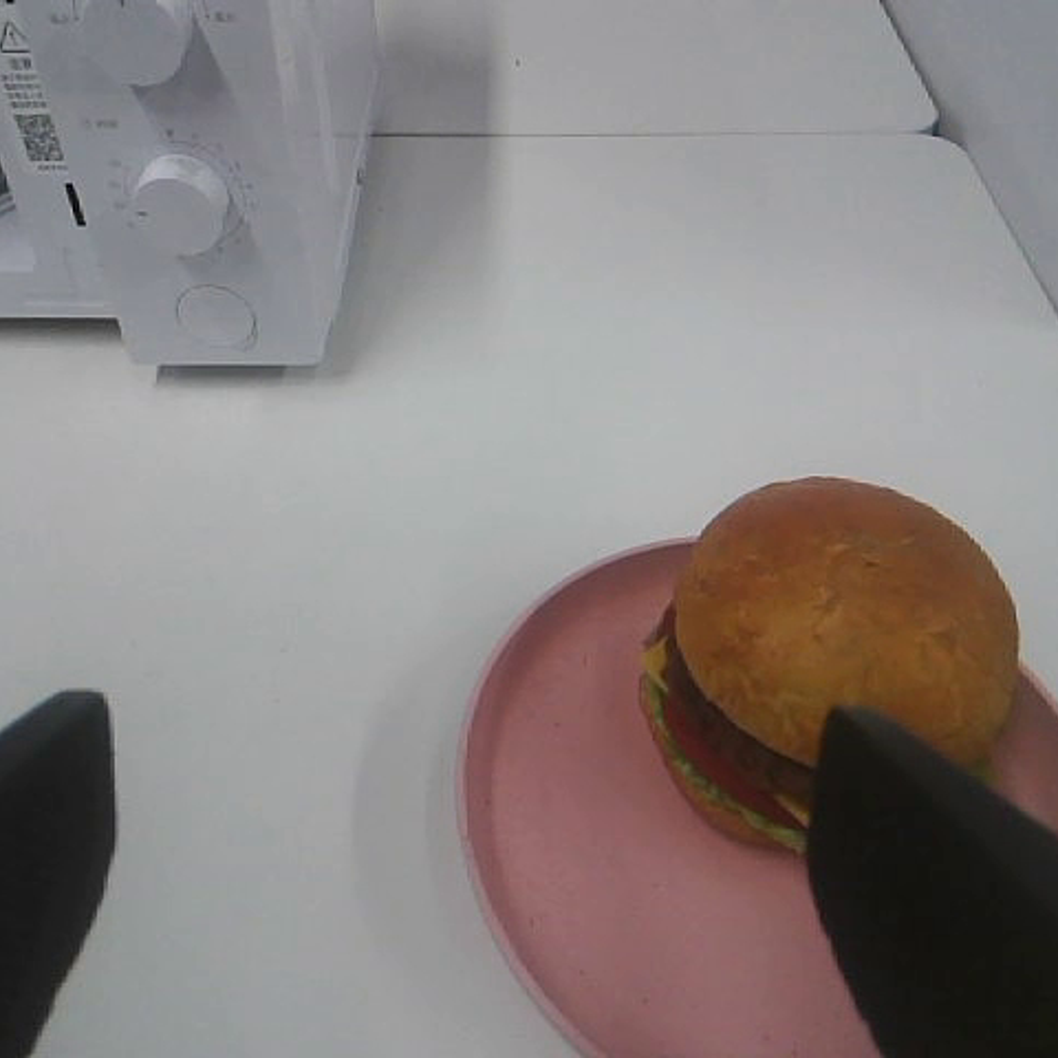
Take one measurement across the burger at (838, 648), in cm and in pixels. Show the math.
Real size ≈ 11.4 cm
Endpoints: (646, 723), (1004, 584)
Size in pixels = √((1004 - 646)² + (723 - 584)²) = 384 px
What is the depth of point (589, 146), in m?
0.652
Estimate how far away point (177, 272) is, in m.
0.482
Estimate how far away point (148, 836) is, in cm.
11.1
